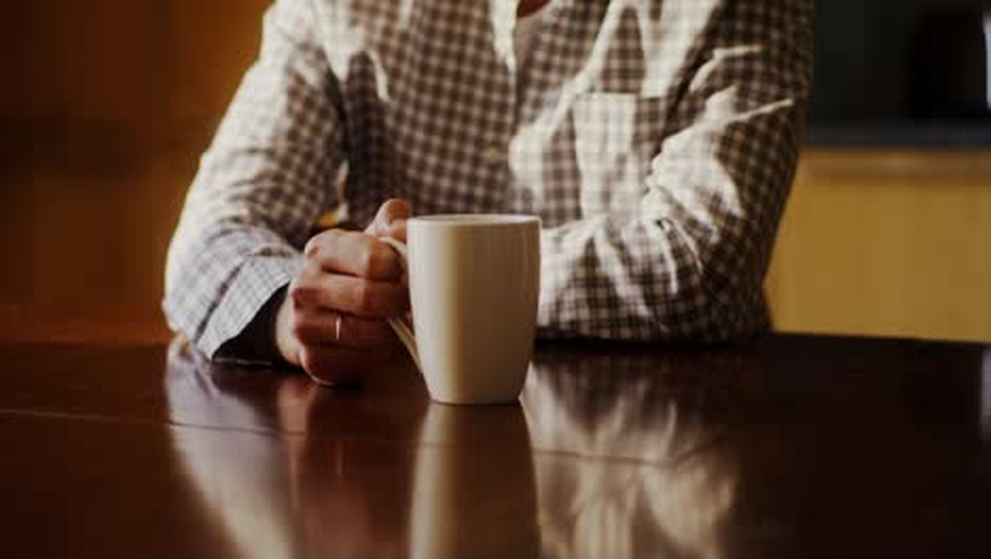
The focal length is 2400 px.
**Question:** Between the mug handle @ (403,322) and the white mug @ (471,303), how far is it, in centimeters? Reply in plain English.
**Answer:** Going straight from the white mug @ (471,303) to the mug handle @ (403,322) covers 9.6 cm.

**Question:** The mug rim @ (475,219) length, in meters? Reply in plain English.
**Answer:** In the real world, the longest dimension of the mug rim @ (475,219) is about 0.079 m.

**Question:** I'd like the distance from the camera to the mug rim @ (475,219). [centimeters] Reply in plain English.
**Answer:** The camera is separated from the mug rim @ (475,219) by 148.7 cm.

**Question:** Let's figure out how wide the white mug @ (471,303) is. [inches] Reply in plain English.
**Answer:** The real-world width of the white mug @ (471,303) is close to 3.5 in.

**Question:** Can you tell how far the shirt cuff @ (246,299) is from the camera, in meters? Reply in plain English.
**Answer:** Along the camera's viewing axis, the shirt cuff @ (246,299) is 1.725 m out.

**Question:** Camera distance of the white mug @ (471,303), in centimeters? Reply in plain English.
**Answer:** From the viewpoint of this photo, the white mug @ (471,303) is 145.5 cm away.

